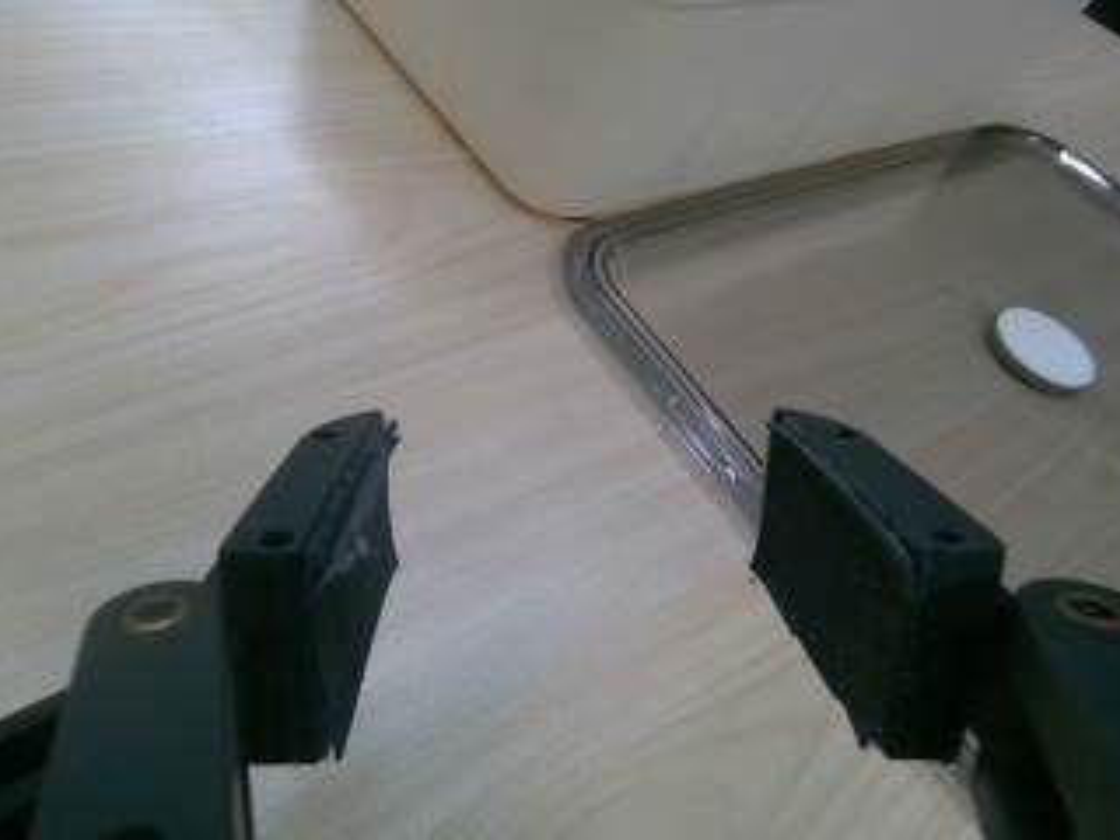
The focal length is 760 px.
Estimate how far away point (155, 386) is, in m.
0.176
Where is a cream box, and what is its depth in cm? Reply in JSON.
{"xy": [708, 89], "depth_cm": 21.8}
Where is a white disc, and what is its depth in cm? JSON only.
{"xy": [1041, 348], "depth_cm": 26.2}
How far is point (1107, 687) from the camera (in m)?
0.056
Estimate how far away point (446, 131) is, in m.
0.259
